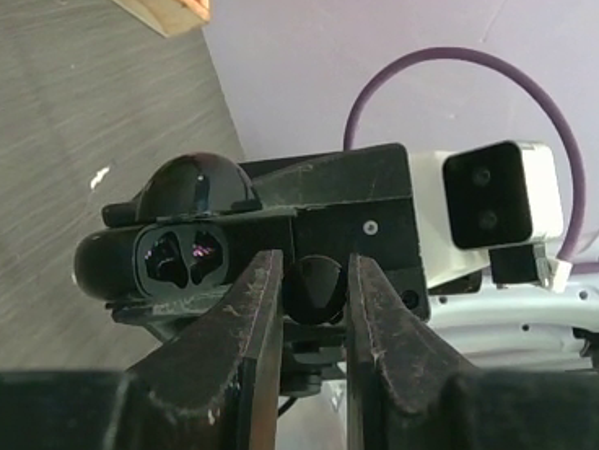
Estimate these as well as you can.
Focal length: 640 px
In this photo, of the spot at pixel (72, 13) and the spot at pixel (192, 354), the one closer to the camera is the spot at pixel (192, 354).
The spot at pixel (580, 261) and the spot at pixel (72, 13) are four hundred thirty-eight millimetres apart.
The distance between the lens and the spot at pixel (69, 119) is five hundred two millimetres.
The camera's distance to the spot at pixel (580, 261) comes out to four hundred fifteen millimetres.
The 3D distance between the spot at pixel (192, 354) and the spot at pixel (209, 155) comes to ninety-six millimetres.
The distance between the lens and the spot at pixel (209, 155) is one hundred seventy-five millimetres.
